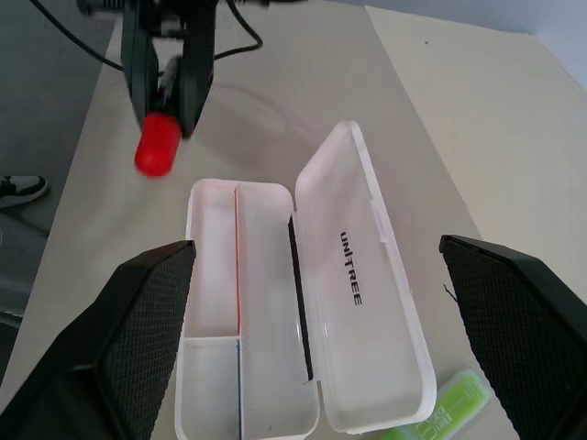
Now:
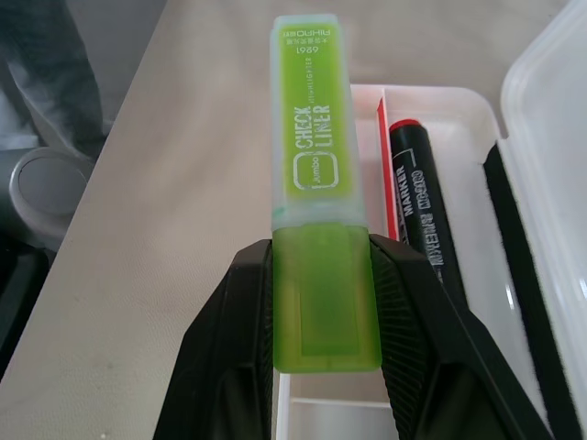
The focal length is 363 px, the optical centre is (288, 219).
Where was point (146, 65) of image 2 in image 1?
[82, 159]
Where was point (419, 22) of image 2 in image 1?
[260, 138]
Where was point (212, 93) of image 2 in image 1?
[132, 181]
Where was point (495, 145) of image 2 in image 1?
[295, 214]
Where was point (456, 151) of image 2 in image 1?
[276, 217]
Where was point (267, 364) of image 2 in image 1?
on the gripper
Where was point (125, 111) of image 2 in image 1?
[71, 192]
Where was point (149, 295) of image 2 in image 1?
hidden
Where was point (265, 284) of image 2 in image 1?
on the gripper
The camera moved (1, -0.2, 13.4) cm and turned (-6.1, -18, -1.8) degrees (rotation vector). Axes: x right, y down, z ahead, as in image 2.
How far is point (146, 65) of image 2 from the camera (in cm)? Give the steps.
Same point in image 1: (82, 159)
Lens distortion: small
Corrected for the turn = (82, 159) rotated by (6.1, 18, 1.8) degrees = (213, 123)
Shift in x = 213 - 146 = 67 px
Pixels from centre = 213 - 288 = -75 px
Depth = (focal length * move right - pixels from centre * move ahead) / shift = (363 * 1 - (-75) * 13.4) / 67 = (363 - (-1005)) / 67 = 1368 / 67 = 20.4 cm
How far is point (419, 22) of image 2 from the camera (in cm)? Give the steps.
Same point in image 1: (260, 138)
Lens distortion: small
Corrected for the turn = (260, 138) rotated by (6.1, 18, 1.8) degrees = (380, 94)
Shift in y = 94 - 22 = 72 px
Pixels from centre = 94 - 219 = -125 px
Depth = (focal length * move down - pixels from centre * move ahead) / shift = (363 * (-0.2) - (-125) * 13.4) / 72 = (-72.6 - (-1675)) / 72 = 1602.4 / 72 = 22.3 cm
